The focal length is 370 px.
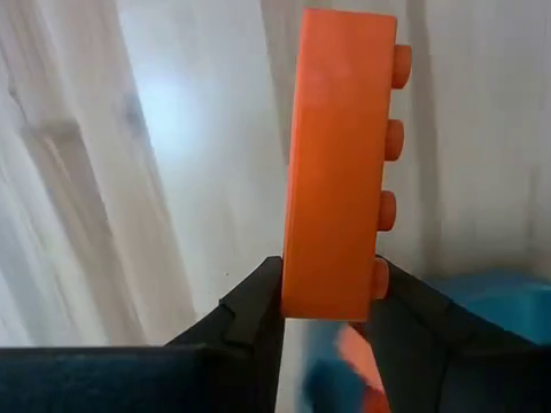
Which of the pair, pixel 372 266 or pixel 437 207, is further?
pixel 437 207

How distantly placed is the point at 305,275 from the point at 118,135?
0.209m

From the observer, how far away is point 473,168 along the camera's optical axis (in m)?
0.257

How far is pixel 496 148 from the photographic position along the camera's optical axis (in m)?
0.253

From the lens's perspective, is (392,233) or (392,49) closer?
(392,49)

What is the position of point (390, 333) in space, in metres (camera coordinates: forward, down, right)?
(0.080, 0.028, 0.025)

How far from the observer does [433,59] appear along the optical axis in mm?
235

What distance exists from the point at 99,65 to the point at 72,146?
56mm

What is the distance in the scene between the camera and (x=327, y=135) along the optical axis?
0.261 ft

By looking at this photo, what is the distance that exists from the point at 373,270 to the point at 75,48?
0.236 metres

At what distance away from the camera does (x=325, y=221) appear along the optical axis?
0.264ft

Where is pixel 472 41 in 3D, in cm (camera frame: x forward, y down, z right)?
(23.2, -10.5, 12.5)

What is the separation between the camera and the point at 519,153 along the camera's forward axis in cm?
25.4

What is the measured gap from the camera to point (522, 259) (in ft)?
0.919

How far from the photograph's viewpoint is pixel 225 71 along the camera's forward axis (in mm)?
236

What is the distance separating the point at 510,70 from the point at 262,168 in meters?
0.175

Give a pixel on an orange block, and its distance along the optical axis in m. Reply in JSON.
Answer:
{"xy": [335, 161], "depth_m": 0.080}
